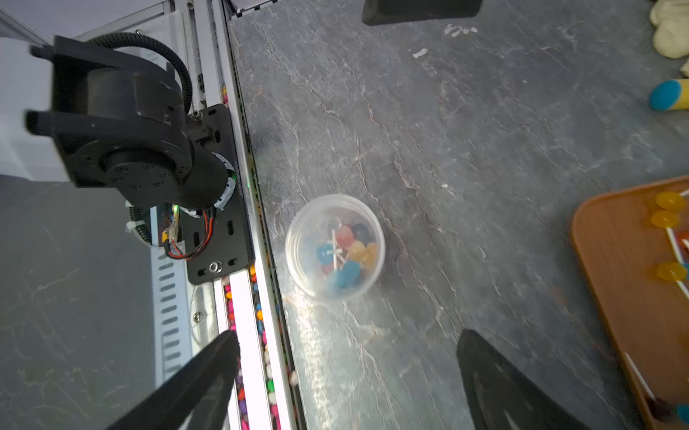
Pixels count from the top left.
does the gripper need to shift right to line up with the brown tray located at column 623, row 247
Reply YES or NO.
YES.

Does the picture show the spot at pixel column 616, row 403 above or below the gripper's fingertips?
Below.

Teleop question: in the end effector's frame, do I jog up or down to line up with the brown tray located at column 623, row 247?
Down.

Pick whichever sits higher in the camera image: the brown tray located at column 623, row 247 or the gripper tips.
The brown tray located at column 623, row 247.

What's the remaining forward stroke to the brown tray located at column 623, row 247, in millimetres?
115 millimetres.

